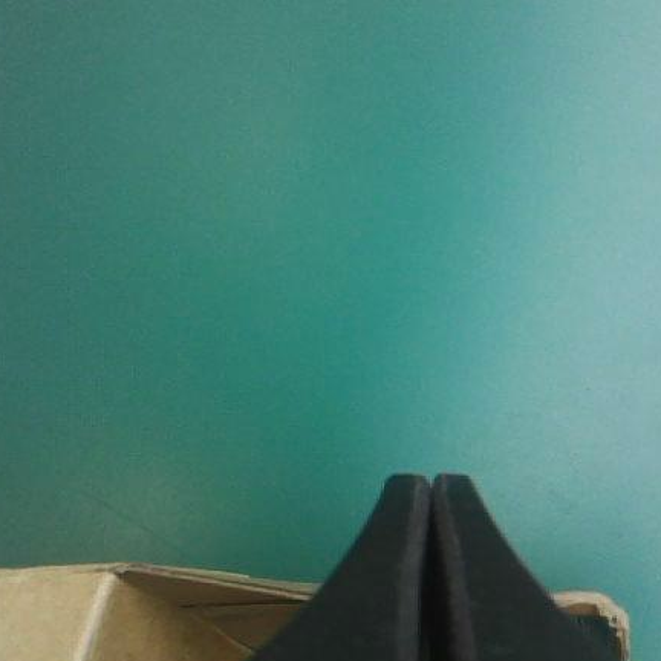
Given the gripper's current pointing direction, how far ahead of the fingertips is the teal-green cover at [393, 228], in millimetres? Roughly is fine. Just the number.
266
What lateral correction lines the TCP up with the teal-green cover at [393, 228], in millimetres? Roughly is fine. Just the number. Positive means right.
-16
